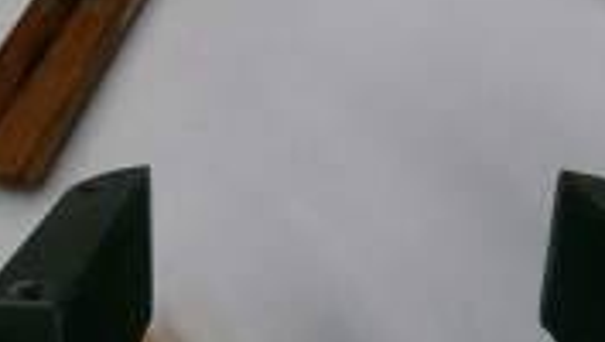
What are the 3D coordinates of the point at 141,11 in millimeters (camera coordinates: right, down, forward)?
(-48, -48, 220)

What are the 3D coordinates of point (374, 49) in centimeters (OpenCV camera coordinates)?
(1.9, -3.2, 19.8)

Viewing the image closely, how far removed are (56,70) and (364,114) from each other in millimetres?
83

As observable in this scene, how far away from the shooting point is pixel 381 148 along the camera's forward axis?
18.1 cm

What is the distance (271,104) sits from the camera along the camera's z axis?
0.634 feet

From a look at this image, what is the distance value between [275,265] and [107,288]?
8.6cm

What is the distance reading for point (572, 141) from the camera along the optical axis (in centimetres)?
17.4

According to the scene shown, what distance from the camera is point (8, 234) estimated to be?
7.18 inches

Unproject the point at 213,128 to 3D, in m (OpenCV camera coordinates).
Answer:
(-0.023, -0.011, 0.191)

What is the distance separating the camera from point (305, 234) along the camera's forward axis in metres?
0.170

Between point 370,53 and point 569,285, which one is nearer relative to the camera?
point 569,285

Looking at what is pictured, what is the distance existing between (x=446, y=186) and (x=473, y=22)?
5.2cm

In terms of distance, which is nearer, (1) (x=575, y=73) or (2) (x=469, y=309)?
(2) (x=469, y=309)

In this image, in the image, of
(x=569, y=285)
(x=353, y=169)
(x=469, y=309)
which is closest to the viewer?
(x=569, y=285)

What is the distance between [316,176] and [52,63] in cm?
7.9

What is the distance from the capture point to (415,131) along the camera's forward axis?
182 mm

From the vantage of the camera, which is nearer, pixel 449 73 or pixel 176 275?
pixel 176 275

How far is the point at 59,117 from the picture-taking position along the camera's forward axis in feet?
0.620

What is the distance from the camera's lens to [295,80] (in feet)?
0.644

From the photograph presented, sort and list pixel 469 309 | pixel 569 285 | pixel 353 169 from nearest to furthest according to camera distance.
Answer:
1. pixel 569 285
2. pixel 469 309
3. pixel 353 169

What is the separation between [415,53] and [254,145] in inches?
1.93

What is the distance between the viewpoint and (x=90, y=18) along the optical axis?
20.6 cm

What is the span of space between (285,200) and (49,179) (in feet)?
0.208
